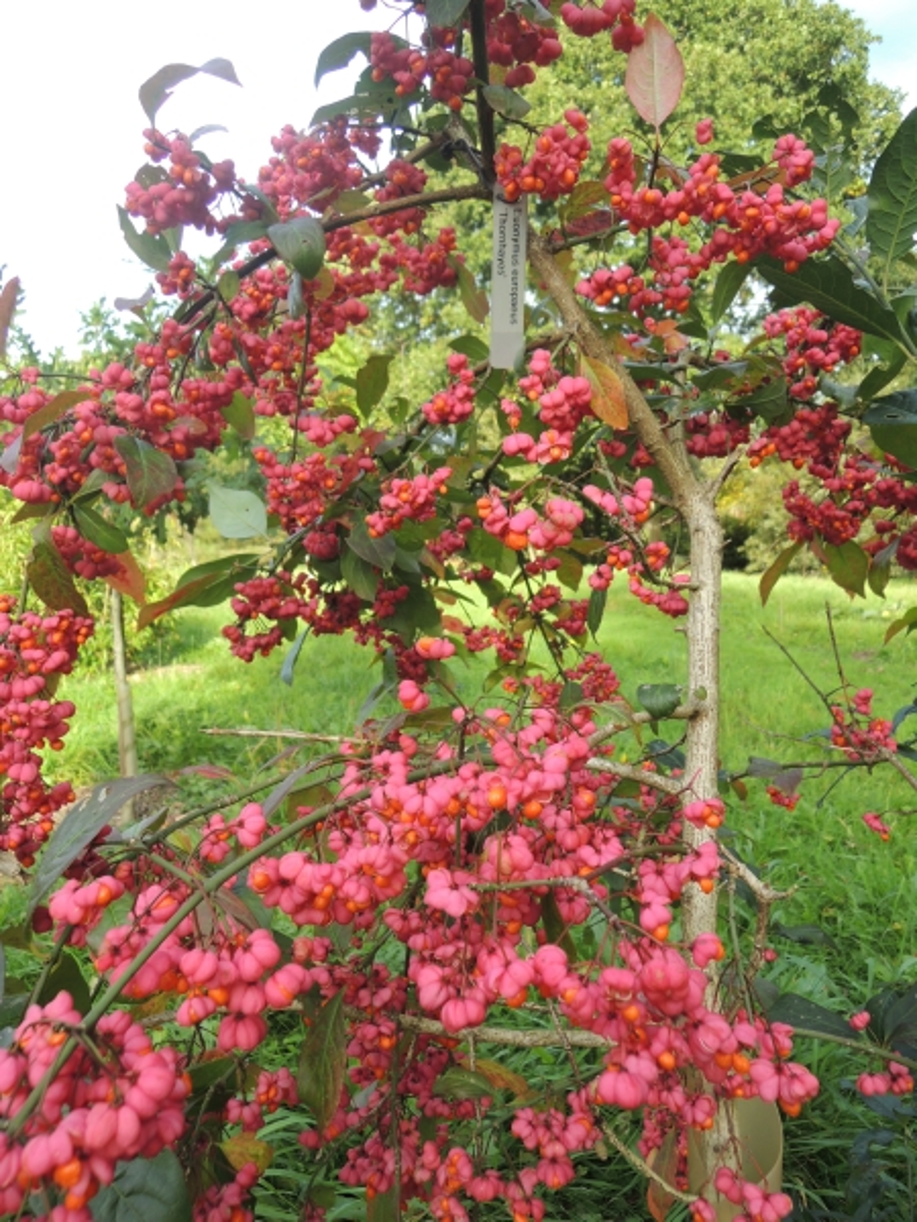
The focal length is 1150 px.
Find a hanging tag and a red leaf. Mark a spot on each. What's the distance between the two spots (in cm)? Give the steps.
Hanging tag: pixel (508, 284), depth ≈ 77.0 cm
Red leaf: pixel (655, 74), depth ≈ 70.2 cm
Offset across the image ≈ 13.9 cm
Depth offset = 77.0 − 70.2 = 6.8 cm
Total distance = √(offset across the image² + depth offset²) = √(13.9² + 6.8²) = 15.5 cm
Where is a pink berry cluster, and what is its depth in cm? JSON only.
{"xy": [812, 347], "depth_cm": 87.1}
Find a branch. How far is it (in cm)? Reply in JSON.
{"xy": [345, 225], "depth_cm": 77.6}
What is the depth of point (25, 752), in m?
0.73
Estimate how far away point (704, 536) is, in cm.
74.9
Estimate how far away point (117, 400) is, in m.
0.73
